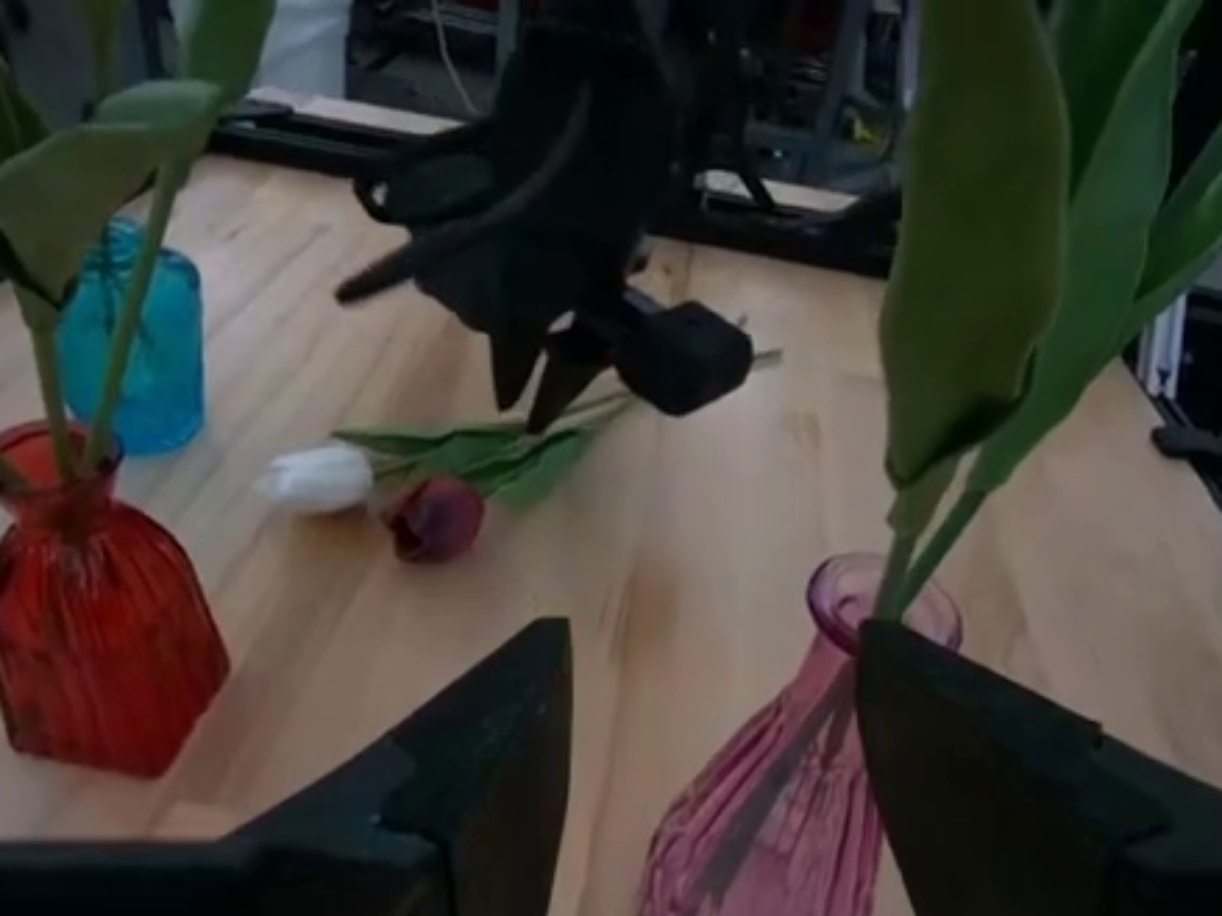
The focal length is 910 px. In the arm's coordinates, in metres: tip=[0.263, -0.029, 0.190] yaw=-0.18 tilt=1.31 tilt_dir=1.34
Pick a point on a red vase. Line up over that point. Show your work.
Red vase: at (107, 652)
Spot straight below the gripper: (723, 666)
Gap right in the picture ≈ -0.152 m
Gap up in the picture ≈ 0.121 m
Picture right, in the arm's axes = (cos(yaw), sin(yaw)) = (cos(-0.18), sin(-0.18)) = (0.984, -0.179)
Picture up, in the arm's axes = (-sin(yaw), cos(yaw)) = (0.179, 0.984)
Move = gap right · picture right + gap up · picture up = -0.152 · (0.984, -0.179) + 0.121 · (0.179, 0.984) = (-0.128, 0.146) m
Goal = tip + move = (0.263, -0.029) + (-0.128, 0.146) = (0.135, 0.117) m
Length of the move = √((-0.128)² + 0.146²) = 0.194 m
Already lined up (within 0.02 m)? 0.194 ≥ 0.02, so no
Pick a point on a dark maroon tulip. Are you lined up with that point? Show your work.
Dark maroon tulip: at (432, 516)
Spot straight below the gripper: (723, 666)
Gap right in the picture ≈ -0.072 m
Gap up in the picture ≈ 0.232 m
Picture right, in the arm's axes = (cos(yaw), sin(yaw)) = (cos(-0.18), sin(-0.18)) = (0.984, -0.179)
Picture up, in the arm's axes = (-sin(yaw), cos(yaw)) = (0.179, 0.984)
Move = gap right · picture right + gap up · picture up = -0.072 · (0.984, -0.179) + 0.232 · (0.179, 0.984) = (-0.029, 0.241) m
Goal = tip + move = (0.263, -0.029) + (-0.029, 0.241) = (0.234, 0.212) m
Length of the move = √((-0.029)² + 0.241²) = 0.243 m
Lined up (within 0.02 m)? 0.243 ≥ 0.02, so no
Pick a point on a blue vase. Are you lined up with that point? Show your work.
Blue vase: at (162, 407)
Spot straight below the gripper: (723, 666)
Gap right in the picture ≈ -0.208 m
Gap up in the picture ≈ 0.286 m
Picture right, in the arm's axes = (cos(yaw), sin(yaw)) = (cos(-0.18), sin(-0.18)) = (0.984, -0.179)
Picture up, in the arm's axes = (-sin(yaw), cos(yaw)) = (0.179, 0.984)
Move = gap right · picture right + gap up · picture up = -0.208 · (0.984, -0.179) + 0.286 · (0.179, 0.984) = (-0.153, 0.319) m
Goal = tip + move = (0.263, -0.029) + (-0.153, 0.319) = (0.110, 0.290) m
Length of the move = √((-0.153)² + 0.319²) = 0.354 m
Lined up (within 0.02 m)? 0.354 ≥ 0.02, so no
